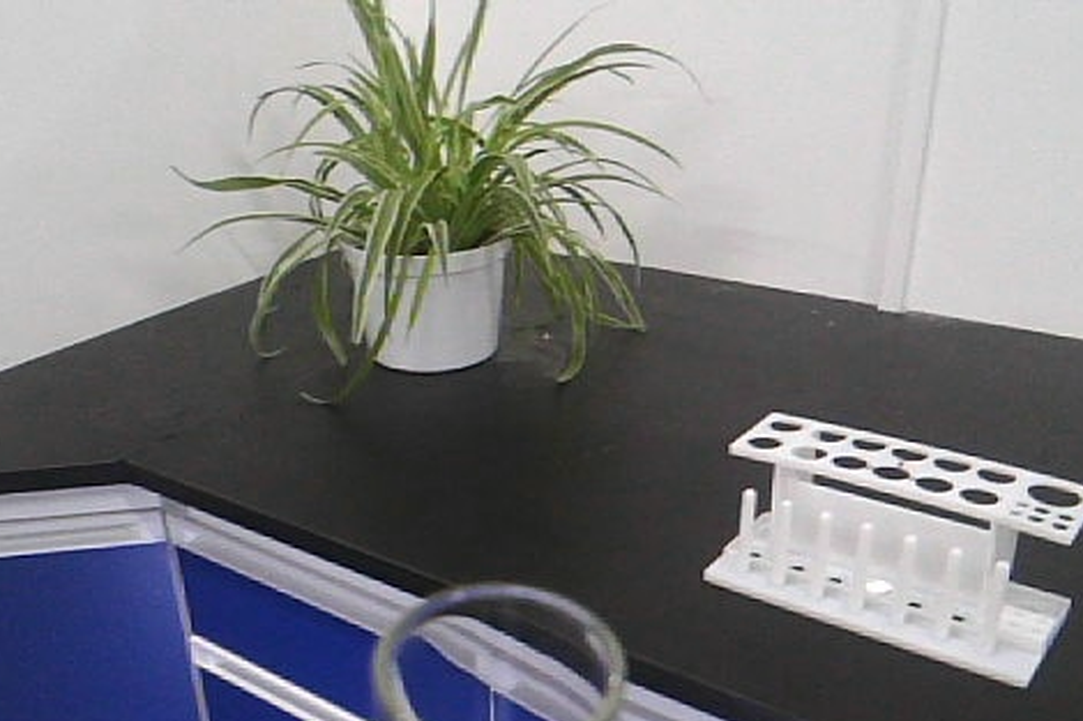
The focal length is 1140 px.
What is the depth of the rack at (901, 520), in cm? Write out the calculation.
Physical span ≈ 13.5 cm
Opposite edges: (871, 637), (922, 443)
Apparent span = √((922 − 871)² + (637 − 443)²) = 201 px
Depth = focal length × physical span ÷ apparent span = 1140 × 13.5 ÷ 201 = 76.6 cm
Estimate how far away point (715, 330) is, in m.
1.243
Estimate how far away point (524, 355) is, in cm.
120.6
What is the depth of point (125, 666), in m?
1.162
